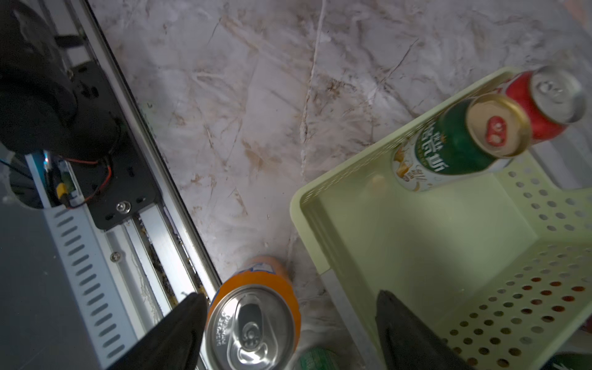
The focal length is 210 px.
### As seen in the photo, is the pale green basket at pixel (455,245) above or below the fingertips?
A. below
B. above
B.

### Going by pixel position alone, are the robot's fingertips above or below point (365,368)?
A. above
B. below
A.

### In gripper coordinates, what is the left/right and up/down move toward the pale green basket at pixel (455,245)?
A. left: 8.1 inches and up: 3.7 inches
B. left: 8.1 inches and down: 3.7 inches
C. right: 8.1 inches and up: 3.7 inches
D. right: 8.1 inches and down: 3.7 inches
D.

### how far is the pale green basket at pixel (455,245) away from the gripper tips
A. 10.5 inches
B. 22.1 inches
A.

